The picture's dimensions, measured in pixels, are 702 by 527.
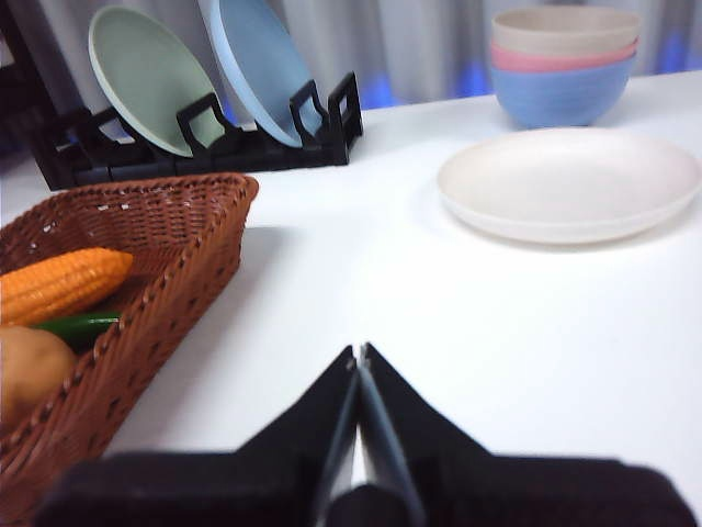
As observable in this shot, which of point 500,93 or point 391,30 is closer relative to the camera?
point 500,93

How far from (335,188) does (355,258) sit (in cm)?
15.4

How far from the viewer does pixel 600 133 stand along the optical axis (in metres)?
0.463

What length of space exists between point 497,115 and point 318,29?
30.2 centimetres

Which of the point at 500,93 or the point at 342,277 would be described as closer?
the point at 342,277

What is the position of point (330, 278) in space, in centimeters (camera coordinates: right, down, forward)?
(-2.2, 1.3, 37.9)

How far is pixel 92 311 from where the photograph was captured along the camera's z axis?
35.4cm

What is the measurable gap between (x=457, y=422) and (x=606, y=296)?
13.2 centimetres

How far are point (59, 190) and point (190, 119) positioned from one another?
0.213 m

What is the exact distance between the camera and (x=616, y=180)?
424mm

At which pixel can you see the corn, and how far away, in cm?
(60, 281), 32.6 cm

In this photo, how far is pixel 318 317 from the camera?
33.8cm

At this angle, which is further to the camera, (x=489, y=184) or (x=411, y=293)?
(x=489, y=184)

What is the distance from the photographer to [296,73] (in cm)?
65.1

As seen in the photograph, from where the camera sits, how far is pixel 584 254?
1.145 feet

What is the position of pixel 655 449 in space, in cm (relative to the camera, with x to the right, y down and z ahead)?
(12.9, 8.2, 21.6)

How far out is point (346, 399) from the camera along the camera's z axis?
0.099m

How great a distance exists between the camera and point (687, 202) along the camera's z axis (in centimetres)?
34.4
